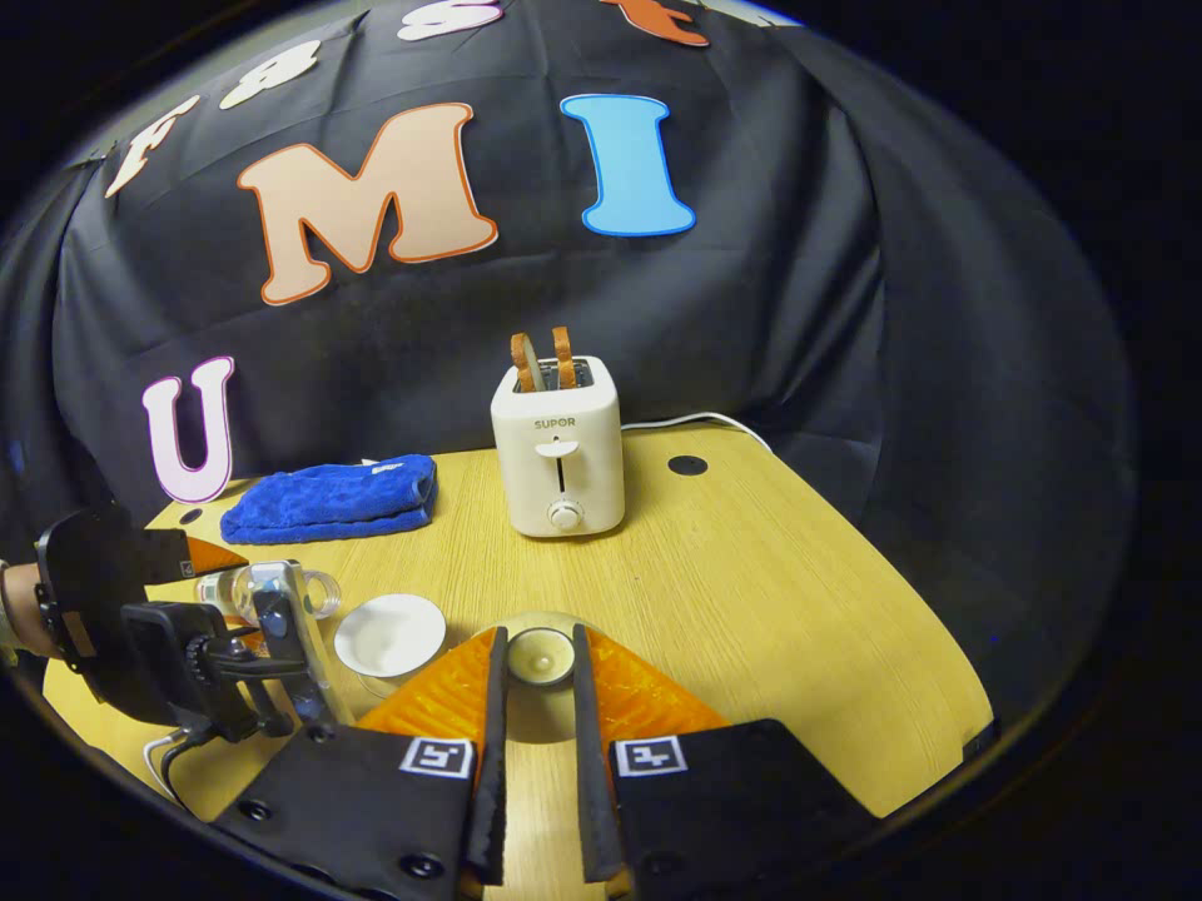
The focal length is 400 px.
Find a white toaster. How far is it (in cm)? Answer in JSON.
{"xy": [560, 448], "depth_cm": 35.9}
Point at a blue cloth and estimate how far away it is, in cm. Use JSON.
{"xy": [326, 502], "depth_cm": 51.6}
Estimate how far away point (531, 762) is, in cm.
19.3
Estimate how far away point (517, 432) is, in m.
0.37
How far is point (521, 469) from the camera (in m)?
0.39
